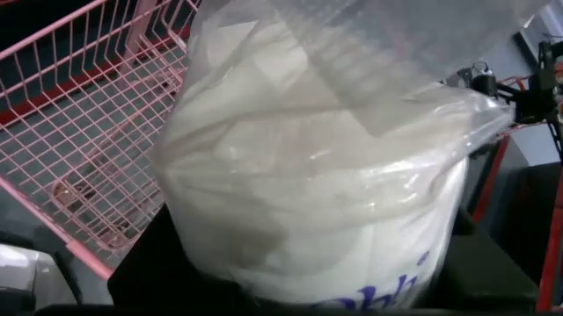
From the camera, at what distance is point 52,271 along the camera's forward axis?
0.77 metres

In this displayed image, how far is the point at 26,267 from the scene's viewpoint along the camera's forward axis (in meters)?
0.72
